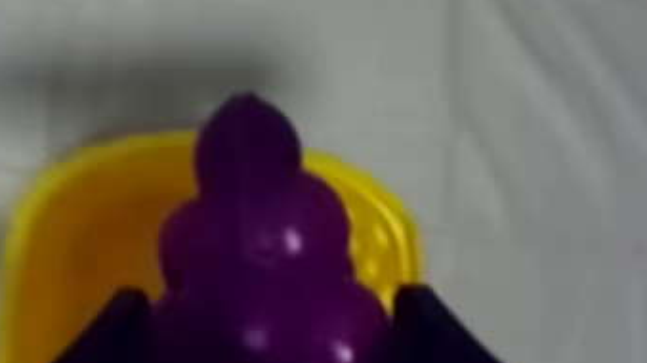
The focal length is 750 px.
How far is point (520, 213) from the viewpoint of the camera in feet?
1.532

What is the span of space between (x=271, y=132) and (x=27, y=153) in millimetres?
298

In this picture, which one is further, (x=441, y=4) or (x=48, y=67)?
(x=441, y=4)

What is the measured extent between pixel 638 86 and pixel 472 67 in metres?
0.143

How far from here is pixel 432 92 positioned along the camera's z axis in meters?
0.459

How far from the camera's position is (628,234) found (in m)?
0.492

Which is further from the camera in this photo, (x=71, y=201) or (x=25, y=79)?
(x=25, y=79)

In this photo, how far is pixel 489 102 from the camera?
0.470m

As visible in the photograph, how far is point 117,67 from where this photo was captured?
0.403 m

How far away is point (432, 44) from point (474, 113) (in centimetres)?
5.1

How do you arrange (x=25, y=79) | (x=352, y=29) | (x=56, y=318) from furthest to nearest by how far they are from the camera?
(x=352, y=29) > (x=25, y=79) > (x=56, y=318)

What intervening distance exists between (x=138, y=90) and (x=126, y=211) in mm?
128

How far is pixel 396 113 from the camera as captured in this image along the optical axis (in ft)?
1.477

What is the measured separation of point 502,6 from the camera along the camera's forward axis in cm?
48.4

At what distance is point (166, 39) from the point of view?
41.4 centimetres

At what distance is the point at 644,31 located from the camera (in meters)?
0.520

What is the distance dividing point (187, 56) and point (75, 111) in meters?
0.072

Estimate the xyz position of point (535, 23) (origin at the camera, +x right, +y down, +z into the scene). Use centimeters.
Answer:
(14.7, -10.7, 49.0)

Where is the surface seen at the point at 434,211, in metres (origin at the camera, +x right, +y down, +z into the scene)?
(0.067, 0.018, 0.449)

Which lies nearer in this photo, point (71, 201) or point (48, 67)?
point (71, 201)

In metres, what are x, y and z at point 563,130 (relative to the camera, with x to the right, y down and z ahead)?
(0.163, -0.033, 0.485)

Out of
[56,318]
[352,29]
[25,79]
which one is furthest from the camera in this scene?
[352,29]
